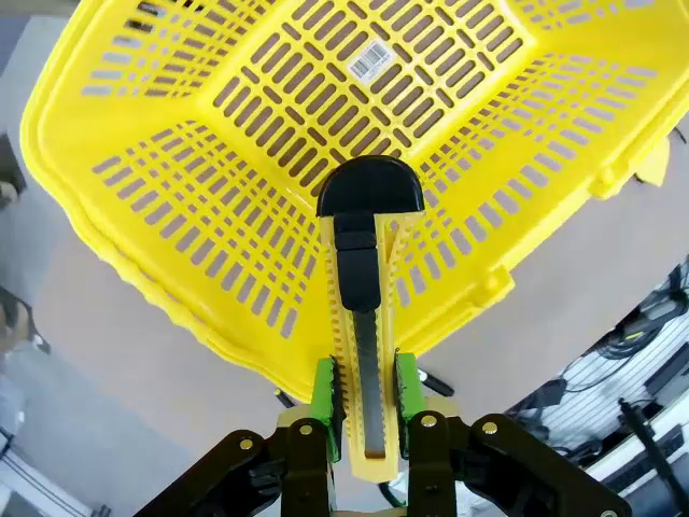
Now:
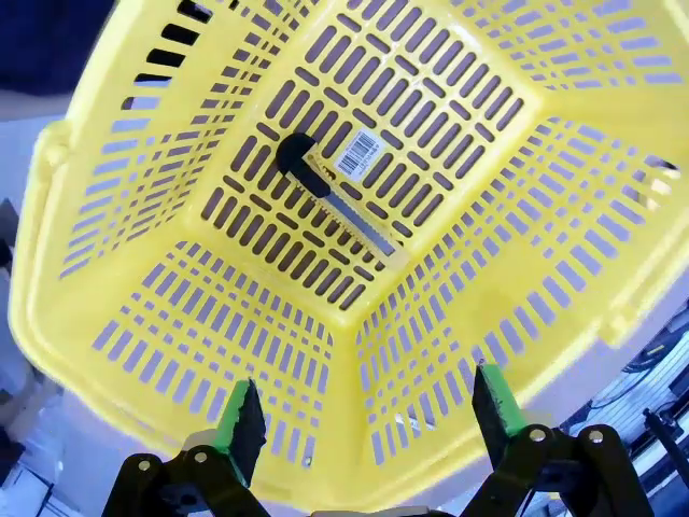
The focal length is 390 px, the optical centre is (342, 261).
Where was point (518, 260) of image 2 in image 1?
[512, 147]
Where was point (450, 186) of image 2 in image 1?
[450, 104]
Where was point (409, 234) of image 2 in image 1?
[408, 144]
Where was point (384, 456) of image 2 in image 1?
hidden
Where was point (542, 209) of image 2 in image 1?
[535, 112]
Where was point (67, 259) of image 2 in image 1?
[95, 72]
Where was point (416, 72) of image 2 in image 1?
[429, 1]
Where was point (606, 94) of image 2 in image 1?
[595, 25]
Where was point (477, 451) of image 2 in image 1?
[470, 306]
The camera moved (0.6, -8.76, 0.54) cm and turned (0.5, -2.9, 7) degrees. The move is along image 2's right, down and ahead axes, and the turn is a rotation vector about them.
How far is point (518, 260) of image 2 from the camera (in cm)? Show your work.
Match in image 1: (512, 147)
Lens distortion: too large to triangulate
Estimated depth: about 22.8 cm
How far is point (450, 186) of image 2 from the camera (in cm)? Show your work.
Match in image 1: (450, 104)
Lens distortion: too large to triangulate
Estimated depth: about 31.6 cm
